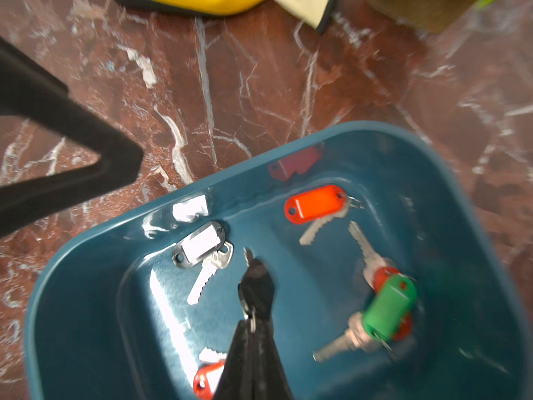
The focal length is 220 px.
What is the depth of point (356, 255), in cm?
17.6
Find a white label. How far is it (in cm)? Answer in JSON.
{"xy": [206, 240], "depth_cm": 17.8}
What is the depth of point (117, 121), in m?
0.205
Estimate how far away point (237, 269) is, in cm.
17.9
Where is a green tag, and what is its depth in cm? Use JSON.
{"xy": [394, 300], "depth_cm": 16.4}
